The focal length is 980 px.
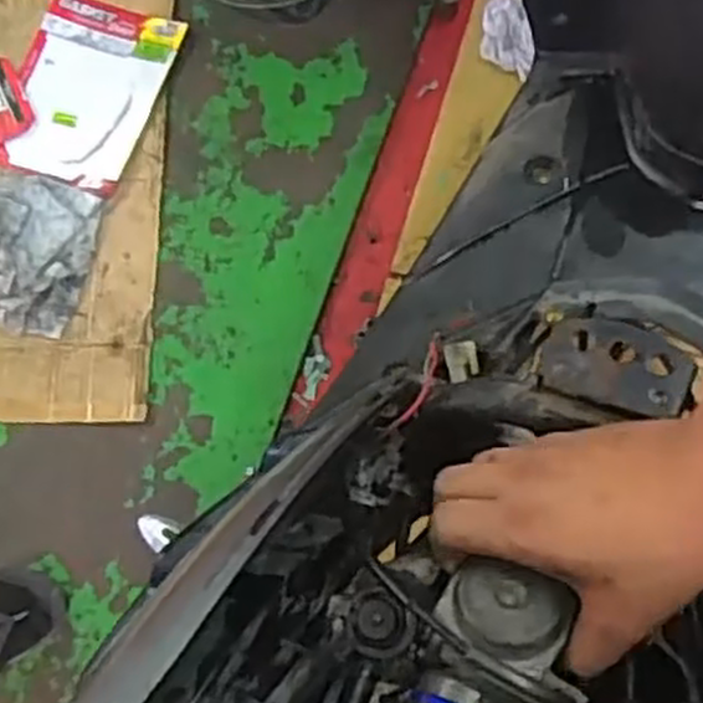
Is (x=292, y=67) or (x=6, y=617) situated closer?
(x=6, y=617)

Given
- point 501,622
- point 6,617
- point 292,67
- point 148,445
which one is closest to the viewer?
point 501,622

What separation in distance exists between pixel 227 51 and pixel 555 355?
3.125 feet

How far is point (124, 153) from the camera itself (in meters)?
1.28

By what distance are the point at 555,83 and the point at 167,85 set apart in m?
0.61

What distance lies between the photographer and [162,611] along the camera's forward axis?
16.59 inches

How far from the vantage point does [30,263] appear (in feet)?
3.91

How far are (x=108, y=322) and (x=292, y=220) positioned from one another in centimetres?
26.4

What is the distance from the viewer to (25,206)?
1.23m

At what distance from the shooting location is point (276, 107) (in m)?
1.30

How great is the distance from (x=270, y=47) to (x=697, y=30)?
28.93 inches

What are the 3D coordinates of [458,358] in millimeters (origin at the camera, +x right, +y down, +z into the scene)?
(66, 4, 604)

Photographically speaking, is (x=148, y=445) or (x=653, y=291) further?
(x=148, y=445)

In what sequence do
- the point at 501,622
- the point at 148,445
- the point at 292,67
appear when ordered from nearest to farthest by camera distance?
the point at 501,622 < the point at 148,445 < the point at 292,67

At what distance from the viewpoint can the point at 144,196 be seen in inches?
49.55

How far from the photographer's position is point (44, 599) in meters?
1.09

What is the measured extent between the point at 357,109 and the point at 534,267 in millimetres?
563

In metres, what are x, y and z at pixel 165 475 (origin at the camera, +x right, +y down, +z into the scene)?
(-0.219, 0.146, 1.146)

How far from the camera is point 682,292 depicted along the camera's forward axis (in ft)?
2.58

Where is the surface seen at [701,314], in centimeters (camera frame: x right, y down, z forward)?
(27.5, -2.9, 77.6)

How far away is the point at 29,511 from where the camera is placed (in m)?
1.15

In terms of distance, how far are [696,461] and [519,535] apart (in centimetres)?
8.4

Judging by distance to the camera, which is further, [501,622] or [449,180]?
[449,180]
